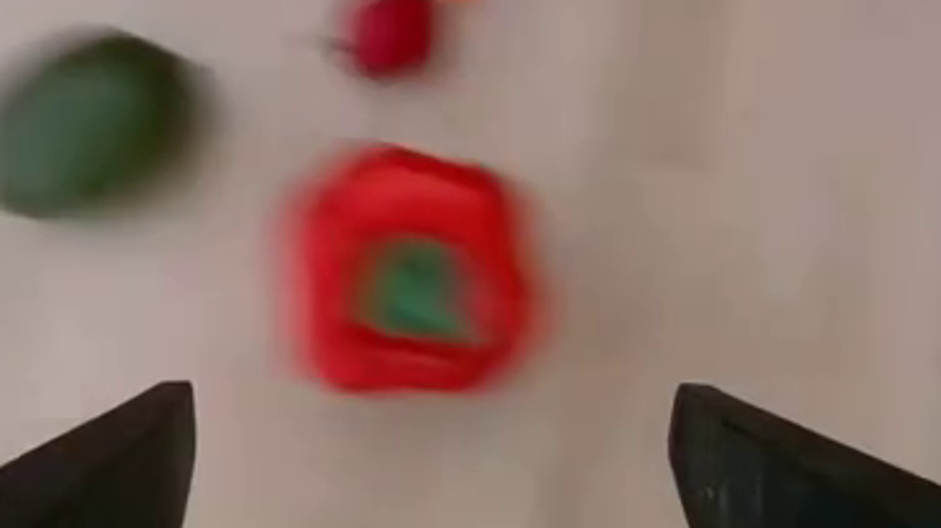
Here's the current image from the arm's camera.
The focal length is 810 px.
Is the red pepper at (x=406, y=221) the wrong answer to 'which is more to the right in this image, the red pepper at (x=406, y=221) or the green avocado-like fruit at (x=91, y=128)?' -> No
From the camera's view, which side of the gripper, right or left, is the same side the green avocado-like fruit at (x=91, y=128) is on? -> Left
